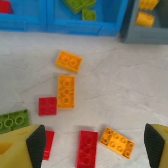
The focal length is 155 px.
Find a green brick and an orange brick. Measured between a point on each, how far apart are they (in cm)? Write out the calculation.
Green brick: pixel (7, 123), depth ≈ 25.2 cm
Orange brick: pixel (117, 141), depth ≈ 28.5 cm
Difference in the image plane ≈ 19.1 cm
Depth difference = 28.5 − 25.2 = 3.3 cm
Straight-line distance = √(difference in the image plane² + depth difference²) = √(19.1² + 3.3²) = 19.4 cm
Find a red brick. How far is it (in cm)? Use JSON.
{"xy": [87, 148], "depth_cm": 26.8}
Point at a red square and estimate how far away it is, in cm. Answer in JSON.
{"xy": [47, 106], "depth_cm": 27.6}
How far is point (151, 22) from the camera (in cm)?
39.3
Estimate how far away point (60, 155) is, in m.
0.271
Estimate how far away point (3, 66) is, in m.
0.299
